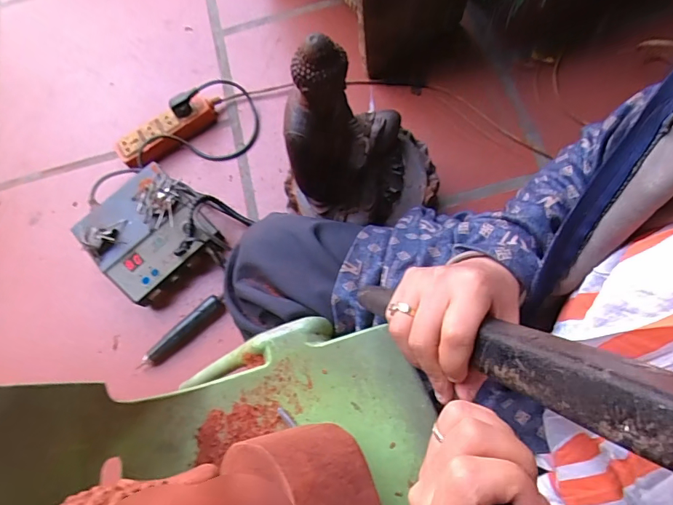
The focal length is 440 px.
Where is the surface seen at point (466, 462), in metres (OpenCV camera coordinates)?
(0.053, 0.086, 0.179)

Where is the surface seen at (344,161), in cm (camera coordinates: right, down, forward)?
(1.0, -11.4, 55.0)

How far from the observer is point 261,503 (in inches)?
11.99

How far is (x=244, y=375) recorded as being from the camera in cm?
43.6

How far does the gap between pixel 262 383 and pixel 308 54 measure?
318mm

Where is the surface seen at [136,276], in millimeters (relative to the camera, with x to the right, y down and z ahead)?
(-319, 39, 696)

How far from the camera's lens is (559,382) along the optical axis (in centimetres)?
20.6

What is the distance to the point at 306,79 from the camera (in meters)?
0.425

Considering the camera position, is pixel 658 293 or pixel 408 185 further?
pixel 408 185

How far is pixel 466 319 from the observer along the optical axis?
257mm

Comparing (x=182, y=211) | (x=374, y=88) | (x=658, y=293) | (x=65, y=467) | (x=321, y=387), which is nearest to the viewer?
(x=658, y=293)

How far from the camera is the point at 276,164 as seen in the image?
79.3cm

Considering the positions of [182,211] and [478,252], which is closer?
[478,252]

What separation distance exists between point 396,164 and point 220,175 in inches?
13.74

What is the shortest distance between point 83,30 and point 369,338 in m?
0.943

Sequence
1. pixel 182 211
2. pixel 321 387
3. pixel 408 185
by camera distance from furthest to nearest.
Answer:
pixel 182 211 → pixel 408 185 → pixel 321 387

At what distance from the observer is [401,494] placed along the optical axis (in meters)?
0.386

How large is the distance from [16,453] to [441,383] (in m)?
0.280

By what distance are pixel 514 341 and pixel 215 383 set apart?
0.309 meters

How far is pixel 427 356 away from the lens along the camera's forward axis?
27.5 cm

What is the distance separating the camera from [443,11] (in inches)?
30.88

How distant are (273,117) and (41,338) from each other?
552 mm

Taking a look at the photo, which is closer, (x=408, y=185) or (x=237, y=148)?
(x=408, y=185)
